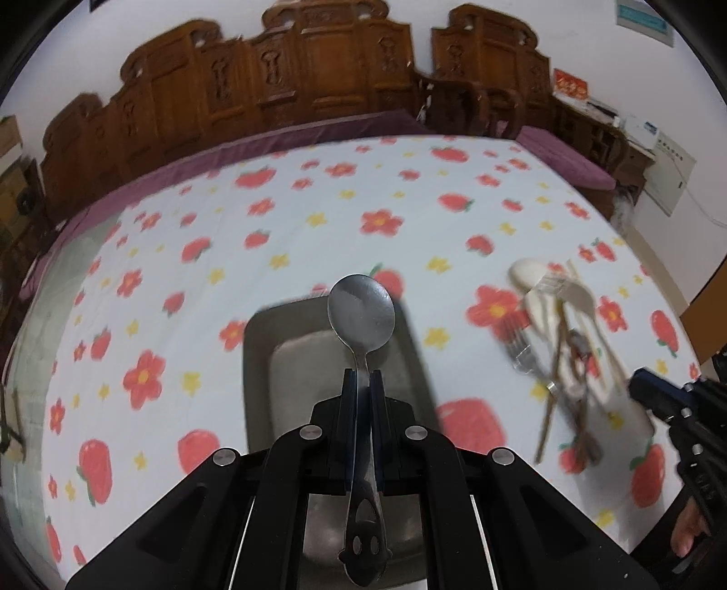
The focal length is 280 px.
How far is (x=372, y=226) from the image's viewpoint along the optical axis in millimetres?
345

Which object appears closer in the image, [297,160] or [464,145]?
[297,160]

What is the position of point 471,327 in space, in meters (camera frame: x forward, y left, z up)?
(0.254, -0.104, -0.018)

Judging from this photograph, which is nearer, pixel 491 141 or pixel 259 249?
pixel 259 249

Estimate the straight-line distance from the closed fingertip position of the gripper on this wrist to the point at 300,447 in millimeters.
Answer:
61

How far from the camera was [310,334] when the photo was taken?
245 millimetres

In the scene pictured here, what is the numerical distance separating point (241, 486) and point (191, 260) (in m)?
0.356

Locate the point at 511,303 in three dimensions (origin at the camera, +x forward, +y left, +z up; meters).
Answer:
(0.268, -0.158, 0.005)

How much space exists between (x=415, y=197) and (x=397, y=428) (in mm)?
367

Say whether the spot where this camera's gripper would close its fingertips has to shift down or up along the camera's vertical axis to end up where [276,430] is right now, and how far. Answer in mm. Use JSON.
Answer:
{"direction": "down", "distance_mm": 63}

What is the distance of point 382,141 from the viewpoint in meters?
0.523

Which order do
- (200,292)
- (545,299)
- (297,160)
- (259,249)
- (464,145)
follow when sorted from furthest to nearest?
1. (464,145)
2. (297,160)
3. (259,249)
4. (200,292)
5. (545,299)

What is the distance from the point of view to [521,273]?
0.274m

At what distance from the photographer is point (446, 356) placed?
0.238 metres

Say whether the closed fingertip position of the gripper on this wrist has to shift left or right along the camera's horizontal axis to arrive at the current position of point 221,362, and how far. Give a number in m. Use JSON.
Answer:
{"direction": "left", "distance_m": 0.135}

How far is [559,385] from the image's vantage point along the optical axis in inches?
8.30

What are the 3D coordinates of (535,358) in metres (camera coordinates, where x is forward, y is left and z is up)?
(0.230, -0.166, -0.048)

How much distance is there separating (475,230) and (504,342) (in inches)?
6.58

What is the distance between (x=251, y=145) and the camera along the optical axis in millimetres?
849

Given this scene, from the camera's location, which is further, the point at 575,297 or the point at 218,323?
the point at 218,323

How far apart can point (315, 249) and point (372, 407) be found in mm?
257

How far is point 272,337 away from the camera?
0.226 meters

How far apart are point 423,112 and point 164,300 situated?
3.548ft

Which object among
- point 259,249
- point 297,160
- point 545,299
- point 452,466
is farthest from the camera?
point 297,160

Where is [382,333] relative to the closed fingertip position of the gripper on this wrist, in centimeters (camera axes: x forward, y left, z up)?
(1.3, -1.0, 2.2)

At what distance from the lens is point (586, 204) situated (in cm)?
40.0

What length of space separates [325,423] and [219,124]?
4.192 ft
